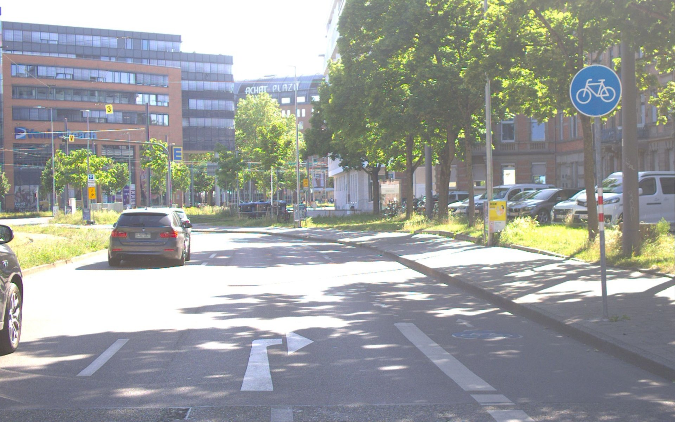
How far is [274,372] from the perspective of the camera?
36.2ft

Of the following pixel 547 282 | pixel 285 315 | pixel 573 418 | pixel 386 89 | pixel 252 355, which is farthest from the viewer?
pixel 386 89

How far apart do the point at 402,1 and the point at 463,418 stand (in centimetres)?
3567

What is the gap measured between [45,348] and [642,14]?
40.7 feet

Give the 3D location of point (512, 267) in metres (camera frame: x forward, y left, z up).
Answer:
(24.82, -3.64, -1.24)

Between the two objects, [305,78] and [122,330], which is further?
[305,78]

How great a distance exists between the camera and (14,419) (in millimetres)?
8616

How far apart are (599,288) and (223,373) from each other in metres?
9.28

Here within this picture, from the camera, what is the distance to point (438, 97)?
4023cm

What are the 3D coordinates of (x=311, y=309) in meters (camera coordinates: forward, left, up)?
(17.88, 0.35, -1.51)

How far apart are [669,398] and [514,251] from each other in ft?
67.9

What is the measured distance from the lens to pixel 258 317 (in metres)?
16.4

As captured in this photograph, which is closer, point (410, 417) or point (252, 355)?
point (410, 417)

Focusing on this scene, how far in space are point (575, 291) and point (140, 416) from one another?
431 inches

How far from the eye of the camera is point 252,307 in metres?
18.0

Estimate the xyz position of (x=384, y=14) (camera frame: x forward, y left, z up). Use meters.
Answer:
(44.17, -1.80, 7.02)

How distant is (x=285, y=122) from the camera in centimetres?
7250

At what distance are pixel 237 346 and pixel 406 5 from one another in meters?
31.4

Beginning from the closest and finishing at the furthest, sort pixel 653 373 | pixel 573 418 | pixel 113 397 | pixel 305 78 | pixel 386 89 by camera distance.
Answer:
1. pixel 573 418
2. pixel 113 397
3. pixel 653 373
4. pixel 386 89
5. pixel 305 78

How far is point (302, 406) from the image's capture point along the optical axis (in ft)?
30.2

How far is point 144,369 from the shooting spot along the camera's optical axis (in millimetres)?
11278

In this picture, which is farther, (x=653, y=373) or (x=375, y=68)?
(x=375, y=68)

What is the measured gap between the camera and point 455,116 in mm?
43346
